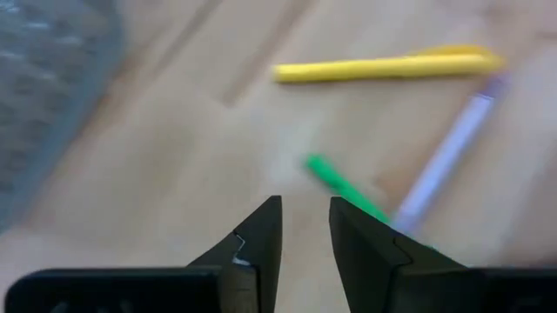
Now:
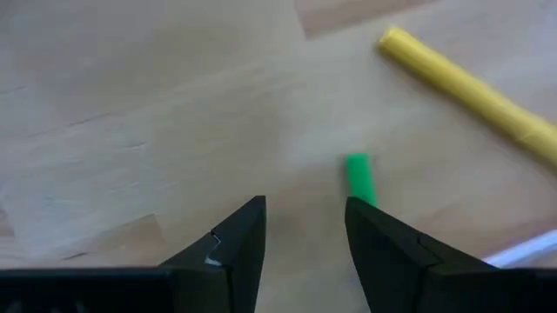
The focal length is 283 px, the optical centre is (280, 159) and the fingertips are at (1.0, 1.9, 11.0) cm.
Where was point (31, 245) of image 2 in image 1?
out of view
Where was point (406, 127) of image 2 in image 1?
[332, 117]
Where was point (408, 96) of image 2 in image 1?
[321, 97]
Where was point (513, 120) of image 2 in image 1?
[390, 67]
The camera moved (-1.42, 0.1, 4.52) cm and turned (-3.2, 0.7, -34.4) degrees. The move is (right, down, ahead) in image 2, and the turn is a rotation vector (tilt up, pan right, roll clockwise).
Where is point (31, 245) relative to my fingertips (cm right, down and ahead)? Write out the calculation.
Same point in image 1: out of view, so can't triangulate
Estimated depth ≈ 10.4 cm
Right of the camera ≈ -9.3 cm
Down from the camera ≈ 3.2 cm
Offset = (right, down, depth) - fingertips = (-9.3, 3.2, 10.4) - (1.0, 1.9, 11.0) = (-10.3, 1.3, -0.6) cm
Between the fingers? no
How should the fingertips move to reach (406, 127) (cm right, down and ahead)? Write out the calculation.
Same point in image 1: (332, 117)
Lens distortion: small
Corrected for the turn = (332, 117) rotated by (3.2, -0.7, 34.4) degrees = (348, 138)
Disparity in x = 348 - 406 = -58 px
Pixels from centre = 348 - 280 = 68 px
Depth = (focal length × move right - pixels from centre × move ahead) / disparity = (283 × (-1.42) - 68 × 4.52) / (-58) = (-401.86 - 307.36) / (-58) = -709.22 / (-58) = 12.2 cm
Right of the camera = (x - centre x) × depth / focal length = (406 - 280) × 12.2 / 283 = 5.4 cm
Down from the camera = (y - centre y) × depth / focal length = (127 - 159) × 12.2 / 283 = -1.4 cm
Offset = (right, down, depth) - fingertips = (5.4, -1.4, 12.2) - (1.0, 1.9, 11.0) = (4.4, -3.3, 1.2) cm
Between the fingers? no
